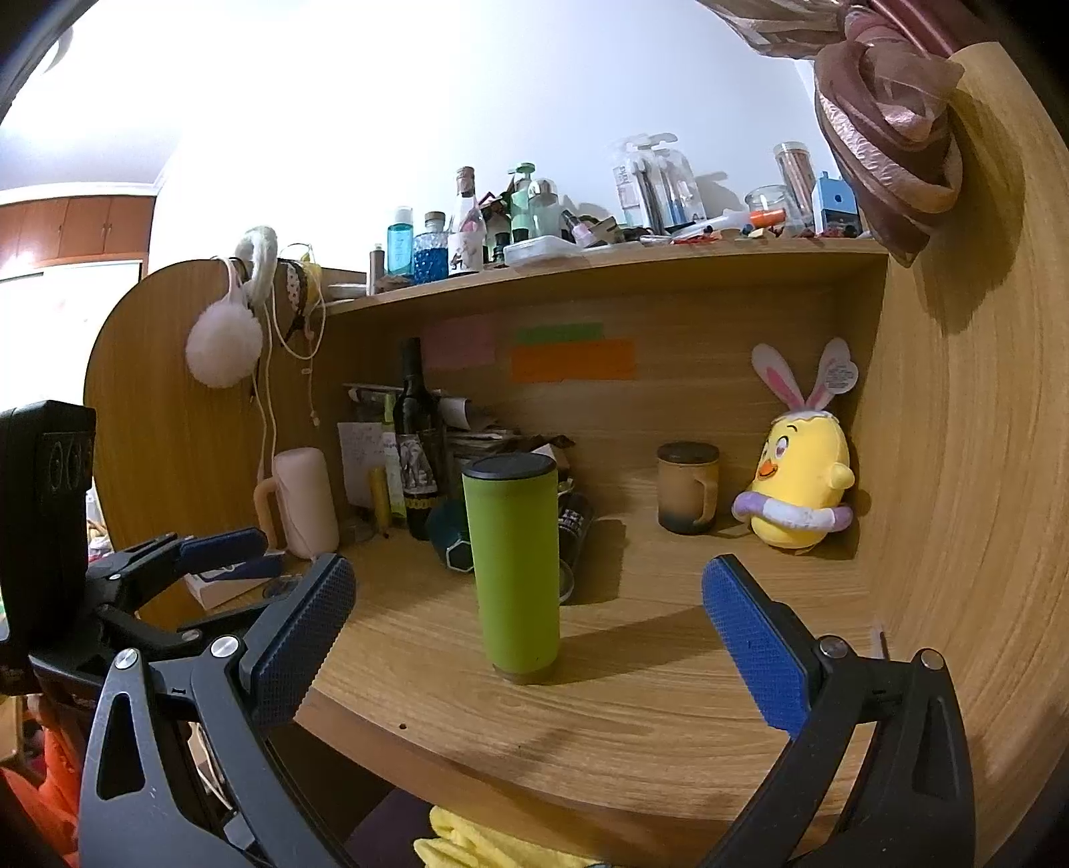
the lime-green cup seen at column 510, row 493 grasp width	0.060 metres
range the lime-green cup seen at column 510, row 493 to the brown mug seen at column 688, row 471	0.342 metres
